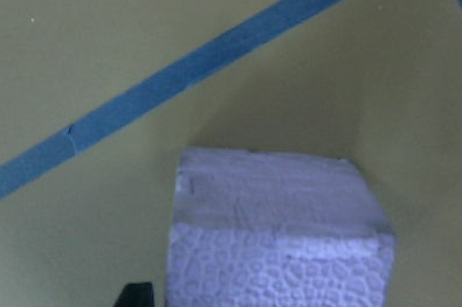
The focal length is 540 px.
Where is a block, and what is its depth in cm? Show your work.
Location: (282, 248)
Endpoints: (168, 258), (387, 282)
Apparent size = sqrt((387 - 168)**2 + (282 - 258)**2) = 220 px
Actual size ~ 5.4 cm
Depth = focal length * actual size / apparent size = 540 * 5.4 / 220 = 13.3 cm
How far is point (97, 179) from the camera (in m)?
0.188
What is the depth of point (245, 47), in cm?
18.2
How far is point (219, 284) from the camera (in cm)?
13.2
